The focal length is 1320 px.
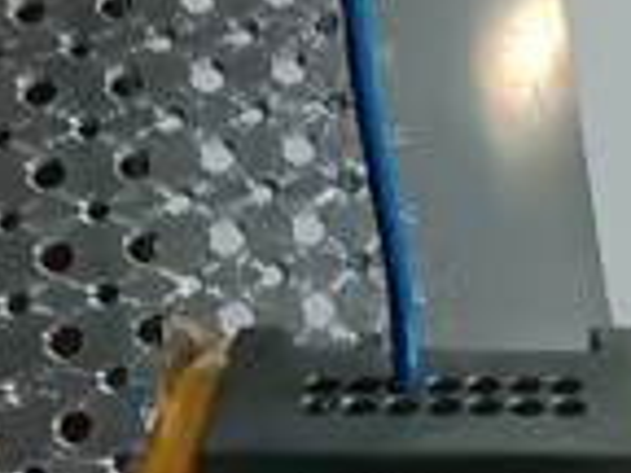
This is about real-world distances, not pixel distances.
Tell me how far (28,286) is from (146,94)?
53 mm

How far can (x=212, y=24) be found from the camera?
321mm

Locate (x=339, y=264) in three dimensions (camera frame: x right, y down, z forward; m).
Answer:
(0.006, 0.007, 0.318)

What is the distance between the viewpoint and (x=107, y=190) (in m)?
0.314

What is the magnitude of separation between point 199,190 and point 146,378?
46mm

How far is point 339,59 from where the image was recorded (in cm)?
32.4

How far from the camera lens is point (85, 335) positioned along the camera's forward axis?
310 millimetres

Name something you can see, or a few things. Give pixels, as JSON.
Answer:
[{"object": "black connector", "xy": [444, 440]}]

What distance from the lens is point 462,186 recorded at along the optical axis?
1.062ft

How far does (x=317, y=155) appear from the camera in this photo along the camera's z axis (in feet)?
1.051

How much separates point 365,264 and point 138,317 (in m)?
0.055

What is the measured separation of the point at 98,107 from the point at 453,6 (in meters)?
0.091

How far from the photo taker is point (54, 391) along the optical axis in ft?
1.010

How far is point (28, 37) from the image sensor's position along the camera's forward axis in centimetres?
31.7

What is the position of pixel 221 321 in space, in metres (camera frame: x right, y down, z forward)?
(-0.022, 0.020, 0.313)
